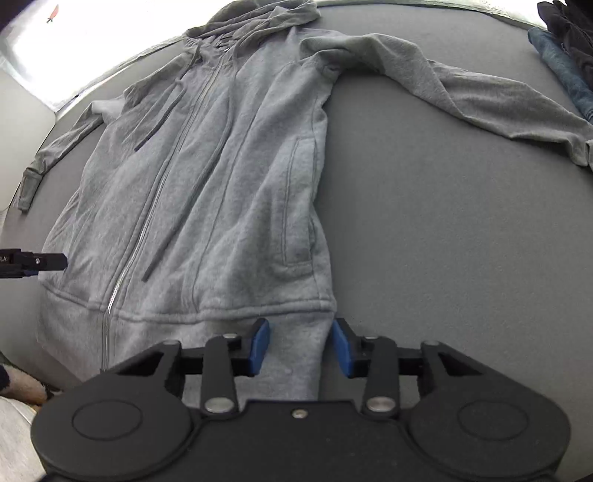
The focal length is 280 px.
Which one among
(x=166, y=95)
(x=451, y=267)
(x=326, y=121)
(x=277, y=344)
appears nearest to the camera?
(x=277, y=344)

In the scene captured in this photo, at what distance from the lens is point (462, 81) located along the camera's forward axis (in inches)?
8.25

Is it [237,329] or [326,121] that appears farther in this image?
[326,121]

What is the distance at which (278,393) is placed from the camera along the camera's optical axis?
140mm

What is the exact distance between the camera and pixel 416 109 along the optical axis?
231 mm

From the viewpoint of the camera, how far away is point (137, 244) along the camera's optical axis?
227 mm

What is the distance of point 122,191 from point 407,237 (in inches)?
11.29

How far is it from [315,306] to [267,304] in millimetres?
28

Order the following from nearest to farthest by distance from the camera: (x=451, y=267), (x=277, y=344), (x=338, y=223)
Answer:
(x=277, y=344)
(x=451, y=267)
(x=338, y=223)

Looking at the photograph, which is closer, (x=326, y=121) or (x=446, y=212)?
(x=446, y=212)

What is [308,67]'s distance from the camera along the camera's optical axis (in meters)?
0.25

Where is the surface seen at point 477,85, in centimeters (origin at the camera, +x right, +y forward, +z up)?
(18.3, 20.2, 17.8)

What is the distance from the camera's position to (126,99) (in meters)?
0.33

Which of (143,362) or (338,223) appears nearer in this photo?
(143,362)

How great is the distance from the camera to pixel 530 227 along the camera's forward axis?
0.17 m

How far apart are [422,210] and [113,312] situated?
27.2 centimetres

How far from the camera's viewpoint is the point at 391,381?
65 millimetres

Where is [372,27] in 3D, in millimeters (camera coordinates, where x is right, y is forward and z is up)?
(114, 319, 370)

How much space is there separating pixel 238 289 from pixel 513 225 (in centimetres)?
21.0

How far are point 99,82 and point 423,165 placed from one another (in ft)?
2.99

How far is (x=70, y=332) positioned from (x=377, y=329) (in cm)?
29.2

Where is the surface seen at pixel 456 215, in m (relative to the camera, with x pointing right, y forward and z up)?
(0.117, 0.184, 0.031)

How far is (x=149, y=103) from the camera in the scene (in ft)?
1.07
